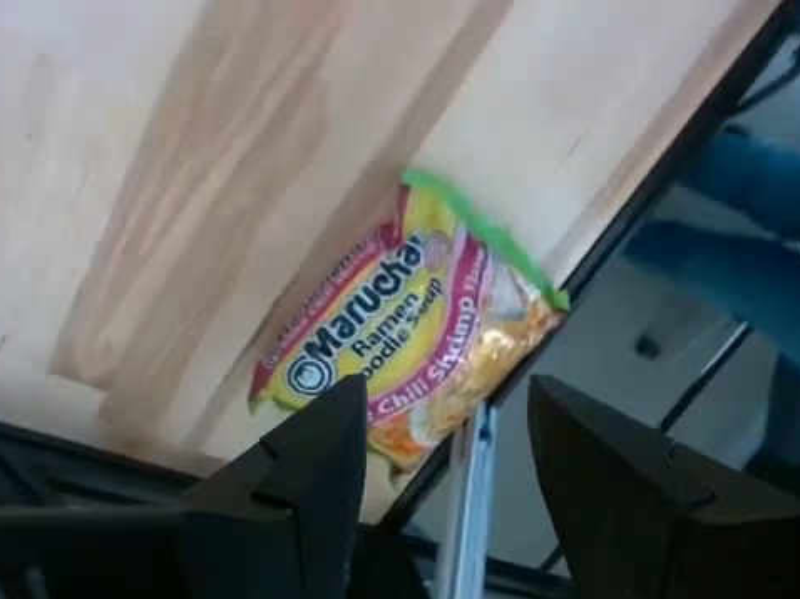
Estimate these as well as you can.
Given the gripper's current pointing direction, how far ahead of the fingertips is the green-yellow Maruchan packet at (432,308)?
147 mm
